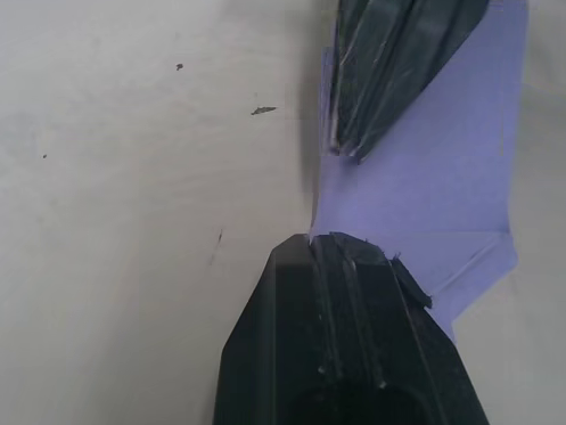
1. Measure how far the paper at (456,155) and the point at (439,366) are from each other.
About 5.7 cm
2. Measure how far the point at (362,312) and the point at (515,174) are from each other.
About 6.0 cm
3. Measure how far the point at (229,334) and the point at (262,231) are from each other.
About 2.3 cm
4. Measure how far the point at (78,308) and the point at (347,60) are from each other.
About 7.1 cm
